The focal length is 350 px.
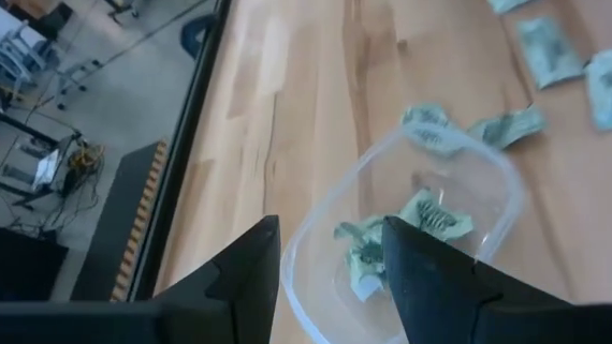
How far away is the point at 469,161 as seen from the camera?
0.243 m

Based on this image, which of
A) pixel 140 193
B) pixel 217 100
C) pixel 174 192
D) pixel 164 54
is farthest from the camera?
pixel 164 54

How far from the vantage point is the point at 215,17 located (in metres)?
0.544

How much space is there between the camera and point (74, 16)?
4196mm

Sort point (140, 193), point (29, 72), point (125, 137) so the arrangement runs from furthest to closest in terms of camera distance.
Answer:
point (29, 72) > point (125, 137) > point (140, 193)

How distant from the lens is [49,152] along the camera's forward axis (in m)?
2.852

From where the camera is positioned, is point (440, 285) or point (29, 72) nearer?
point (440, 285)

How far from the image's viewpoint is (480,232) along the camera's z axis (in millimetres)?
217

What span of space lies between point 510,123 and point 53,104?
410.9cm

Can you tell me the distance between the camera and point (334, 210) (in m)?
0.284

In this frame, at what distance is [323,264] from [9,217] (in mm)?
3399

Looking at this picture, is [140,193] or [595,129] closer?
[595,129]

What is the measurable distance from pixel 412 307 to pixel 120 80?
11.771 feet

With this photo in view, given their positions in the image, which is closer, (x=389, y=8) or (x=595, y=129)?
(x=595, y=129)

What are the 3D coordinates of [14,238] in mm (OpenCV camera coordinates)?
(-1739, 397, 2025)

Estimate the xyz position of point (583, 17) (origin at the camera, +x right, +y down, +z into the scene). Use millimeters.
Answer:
(197, -110, 247)

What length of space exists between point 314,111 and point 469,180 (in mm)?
168

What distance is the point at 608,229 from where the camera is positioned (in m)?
0.186

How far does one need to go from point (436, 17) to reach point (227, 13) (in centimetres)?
36.5

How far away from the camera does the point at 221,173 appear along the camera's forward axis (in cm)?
38.4

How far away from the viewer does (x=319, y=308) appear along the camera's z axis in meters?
0.251

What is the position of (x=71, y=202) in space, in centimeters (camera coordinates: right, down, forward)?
(-175.2, 22.5, 254.7)

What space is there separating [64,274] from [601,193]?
264.9cm
